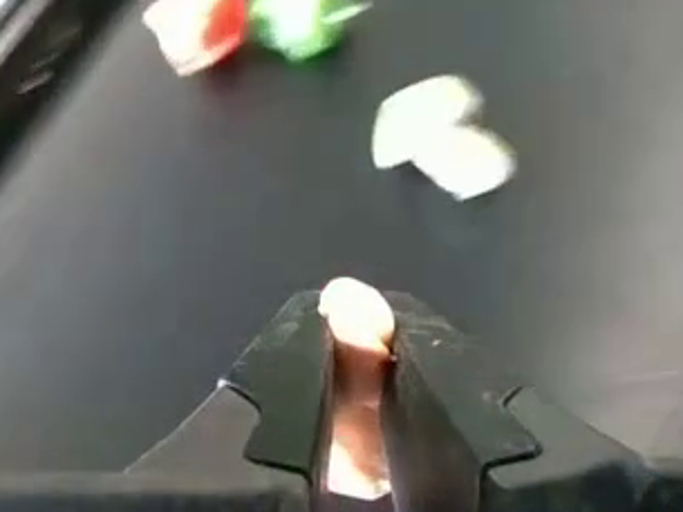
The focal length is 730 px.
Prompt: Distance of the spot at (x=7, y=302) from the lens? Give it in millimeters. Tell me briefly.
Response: Depth: 213mm.

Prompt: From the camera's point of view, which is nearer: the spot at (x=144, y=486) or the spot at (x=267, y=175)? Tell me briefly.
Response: The spot at (x=144, y=486) is the nearer one.

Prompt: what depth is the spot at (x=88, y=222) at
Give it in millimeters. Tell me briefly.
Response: About 222mm.

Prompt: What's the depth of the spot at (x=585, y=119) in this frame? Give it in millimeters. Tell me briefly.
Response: I'd estimate 221mm.

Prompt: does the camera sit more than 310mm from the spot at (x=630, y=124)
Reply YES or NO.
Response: NO

